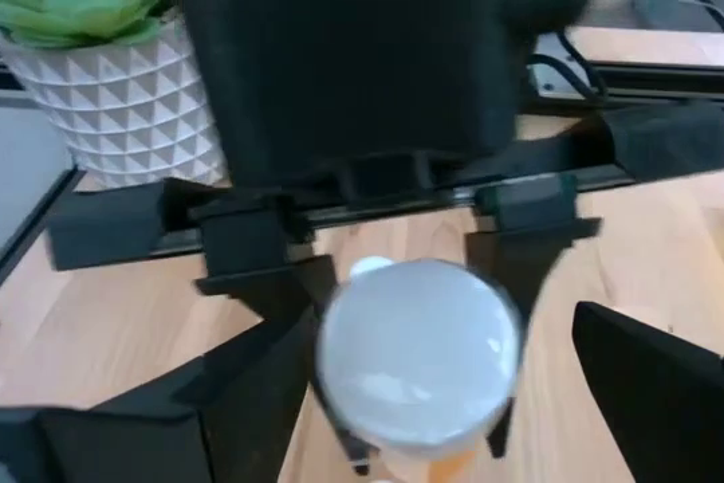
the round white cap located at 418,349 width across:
4.4cm
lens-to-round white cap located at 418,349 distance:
9.5cm
